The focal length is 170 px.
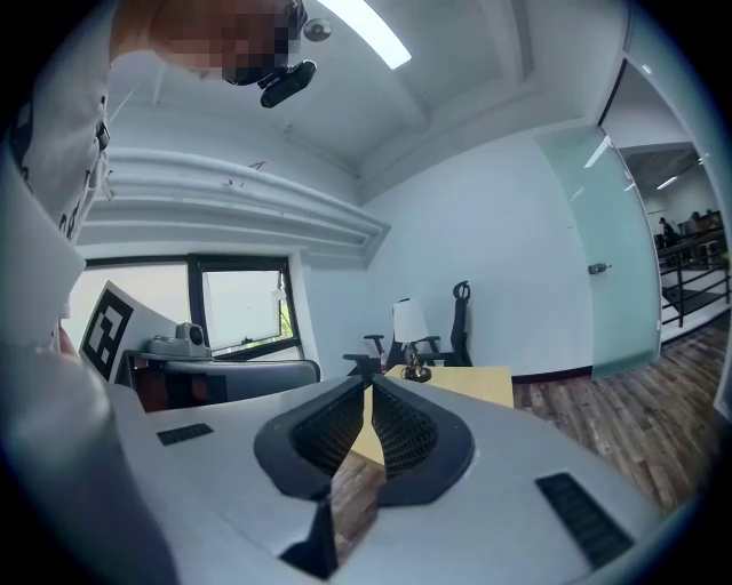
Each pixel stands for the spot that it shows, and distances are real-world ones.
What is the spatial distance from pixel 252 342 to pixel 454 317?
2.076m

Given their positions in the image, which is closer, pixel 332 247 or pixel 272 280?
pixel 272 280

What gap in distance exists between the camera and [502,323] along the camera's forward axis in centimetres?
138.2

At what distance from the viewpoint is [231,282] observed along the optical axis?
1410 mm

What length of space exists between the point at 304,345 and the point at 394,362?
919mm

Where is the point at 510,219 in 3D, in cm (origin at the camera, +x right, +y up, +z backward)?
(132.8, 66.8, -126.0)

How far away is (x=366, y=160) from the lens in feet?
7.506

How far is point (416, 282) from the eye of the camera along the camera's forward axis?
1.919 m

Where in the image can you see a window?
(240, 307)

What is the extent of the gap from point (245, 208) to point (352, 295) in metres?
1.441

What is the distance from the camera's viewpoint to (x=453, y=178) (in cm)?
154.4

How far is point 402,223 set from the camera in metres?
1.986

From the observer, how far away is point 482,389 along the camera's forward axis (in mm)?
543

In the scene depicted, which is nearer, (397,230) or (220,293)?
(220,293)

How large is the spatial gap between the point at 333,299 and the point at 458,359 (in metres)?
1.350

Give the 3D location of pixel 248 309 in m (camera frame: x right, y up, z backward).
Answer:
(-1.193, -0.173, -1.545)

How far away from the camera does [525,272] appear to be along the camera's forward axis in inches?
48.32

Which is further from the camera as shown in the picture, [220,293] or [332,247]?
[332,247]
